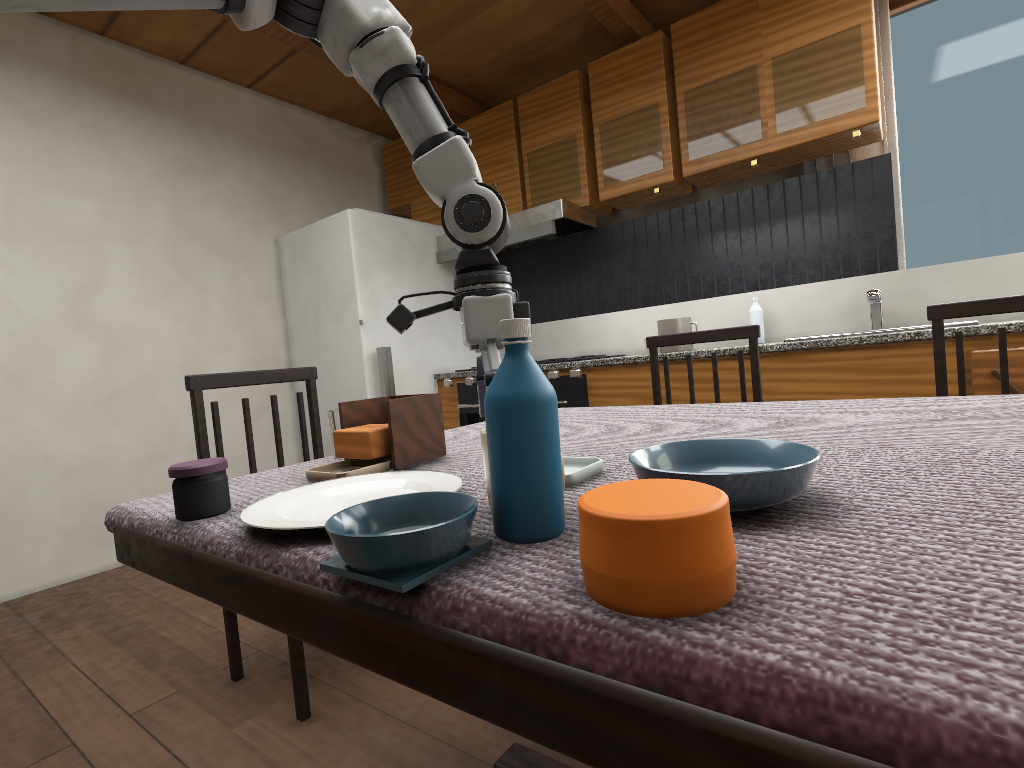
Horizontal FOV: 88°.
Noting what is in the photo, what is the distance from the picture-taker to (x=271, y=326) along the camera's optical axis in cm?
373.0

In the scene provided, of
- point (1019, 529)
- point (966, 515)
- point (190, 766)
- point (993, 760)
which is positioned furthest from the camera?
point (190, 766)

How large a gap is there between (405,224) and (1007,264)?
328.3 cm

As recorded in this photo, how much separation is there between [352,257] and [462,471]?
280.0 cm

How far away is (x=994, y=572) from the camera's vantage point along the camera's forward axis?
336mm

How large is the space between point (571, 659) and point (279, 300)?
3.941 m

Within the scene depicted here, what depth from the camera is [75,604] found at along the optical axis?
2457 millimetres

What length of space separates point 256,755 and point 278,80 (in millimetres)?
3905

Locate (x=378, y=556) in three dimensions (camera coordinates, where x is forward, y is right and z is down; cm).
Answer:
(40.2, -10.1, 13.1)

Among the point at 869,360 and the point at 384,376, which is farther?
the point at 384,376

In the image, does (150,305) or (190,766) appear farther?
(150,305)

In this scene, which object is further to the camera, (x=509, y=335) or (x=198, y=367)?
(x=198, y=367)

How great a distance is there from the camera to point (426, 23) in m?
3.178

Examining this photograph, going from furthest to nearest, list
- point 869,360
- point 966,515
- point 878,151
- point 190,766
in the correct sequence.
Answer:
point 878,151 → point 869,360 → point 190,766 → point 966,515

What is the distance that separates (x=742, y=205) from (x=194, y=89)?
137.52 inches

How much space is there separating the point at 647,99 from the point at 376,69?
3.034 meters

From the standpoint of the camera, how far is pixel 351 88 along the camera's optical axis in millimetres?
3812

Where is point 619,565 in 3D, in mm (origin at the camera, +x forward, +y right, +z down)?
(325, 66, 112)

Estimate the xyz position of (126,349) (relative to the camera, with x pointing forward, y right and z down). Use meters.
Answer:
(3.034, -2.209, -0.198)

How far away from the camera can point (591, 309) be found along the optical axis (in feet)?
12.047

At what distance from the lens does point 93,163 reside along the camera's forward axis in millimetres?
2955

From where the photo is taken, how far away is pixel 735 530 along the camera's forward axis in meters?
0.455

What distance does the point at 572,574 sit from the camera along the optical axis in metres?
0.395
